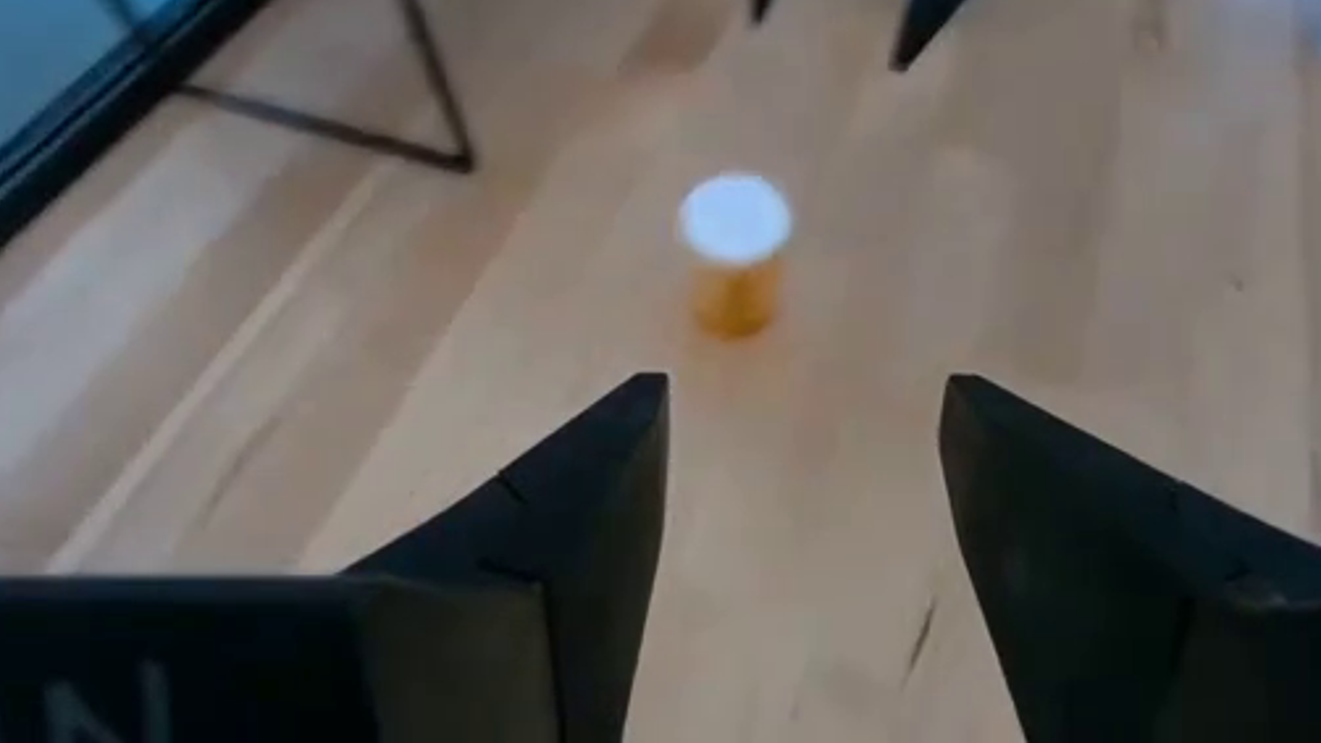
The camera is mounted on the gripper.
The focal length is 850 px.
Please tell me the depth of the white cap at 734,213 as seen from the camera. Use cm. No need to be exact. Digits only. 35
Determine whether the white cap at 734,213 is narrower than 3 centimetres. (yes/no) no
